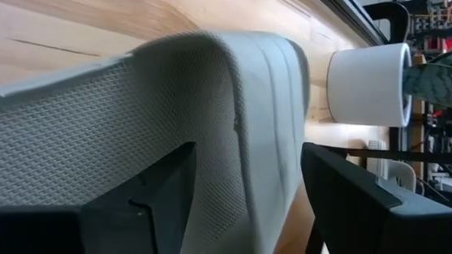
[request] If the gripper closed right now aiming at the plant at pixel (x=447, y=82), on which side of the gripper, from the camera's view, would the plant at pixel (x=447, y=82) be left behind, left or right?
[reply] Right.
[request] To make 'the grey slide at pixel (x=74, y=128) is ___ the camera than the plant at pixel (x=447, y=82)' true, which would you put in the blank, closer to or farther from?
[reply] Closer to.
[request] If a robot asked for the leftmost of the plant at pixel (x=447, y=82) and the grey slide at pixel (x=74, y=128) picked the plant at pixel (x=447, y=82), did it make a mistake?
[reply] Yes.
[request] Should a centred tool travel away from or towards the right side of the frame to grab the grey slide at pixel (x=74, y=128)?
[reply] Away from.
